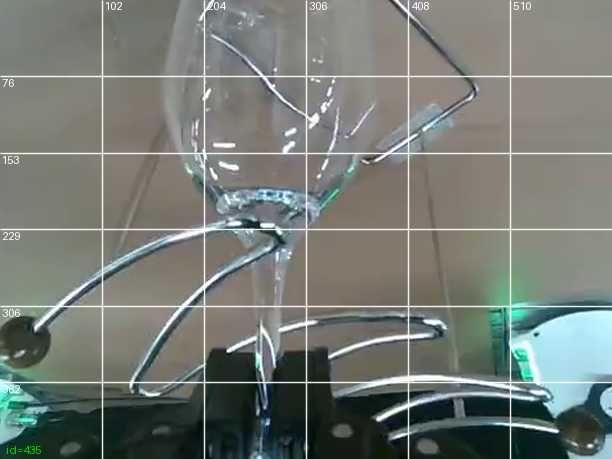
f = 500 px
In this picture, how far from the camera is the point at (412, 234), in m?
Approx. 0.525 meters.

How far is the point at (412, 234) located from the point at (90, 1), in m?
Approx. 0.361 meters.

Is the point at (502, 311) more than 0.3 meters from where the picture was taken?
Yes.

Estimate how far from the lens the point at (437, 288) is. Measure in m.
Approx. 0.606 meters.

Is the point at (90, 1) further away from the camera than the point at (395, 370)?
No.

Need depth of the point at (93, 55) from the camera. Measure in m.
Approx. 0.374 meters.

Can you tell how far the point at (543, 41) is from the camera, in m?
Approx. 0.344 meters.

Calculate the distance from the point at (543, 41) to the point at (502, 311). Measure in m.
Approx. 0.392 meters.

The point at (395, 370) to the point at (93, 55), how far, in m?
Approx. 0.642 meters.

